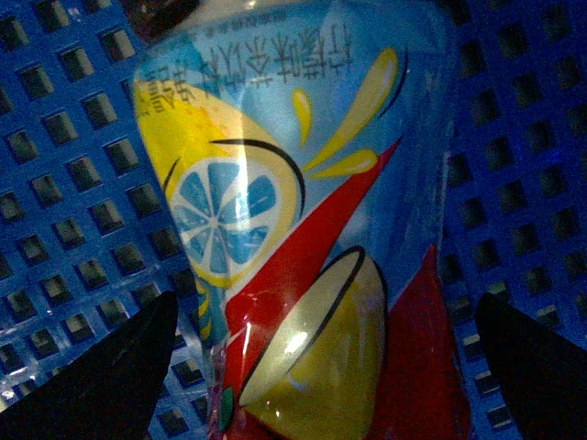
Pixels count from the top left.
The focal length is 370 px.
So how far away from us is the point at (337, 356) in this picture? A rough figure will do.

Roughly 6cm.

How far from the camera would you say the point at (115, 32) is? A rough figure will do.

Close to 10cm.

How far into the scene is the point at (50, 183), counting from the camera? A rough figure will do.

Its depth is about 11cm.

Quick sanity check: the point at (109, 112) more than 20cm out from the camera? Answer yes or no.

no

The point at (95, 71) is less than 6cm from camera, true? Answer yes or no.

no

